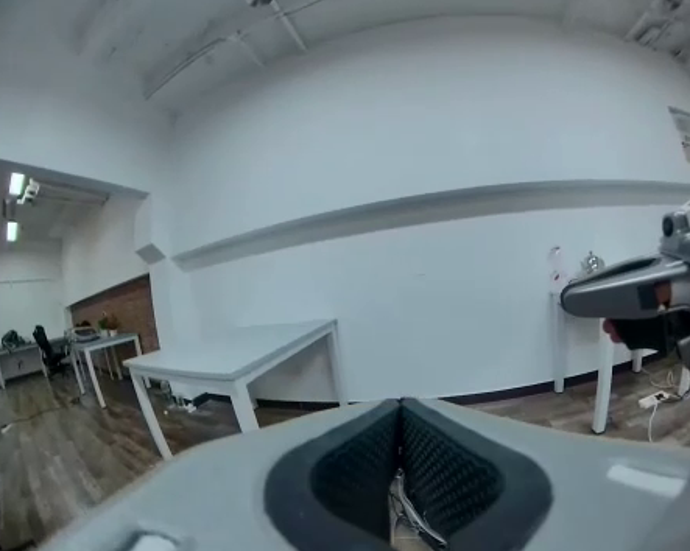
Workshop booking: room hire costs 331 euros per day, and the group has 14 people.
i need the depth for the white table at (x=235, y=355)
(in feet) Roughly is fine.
~3 feet.
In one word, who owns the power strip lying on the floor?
Unknown
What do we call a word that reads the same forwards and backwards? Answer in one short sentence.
It is called a palindrome.
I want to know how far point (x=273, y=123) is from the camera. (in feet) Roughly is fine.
~6 feet.
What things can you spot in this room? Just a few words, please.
Tables, an office chair, a plant, a power strip, gripper jaws
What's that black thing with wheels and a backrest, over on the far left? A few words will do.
An office chair
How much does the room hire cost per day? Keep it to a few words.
331 euros per day
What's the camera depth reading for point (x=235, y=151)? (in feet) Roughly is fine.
~6 feet.
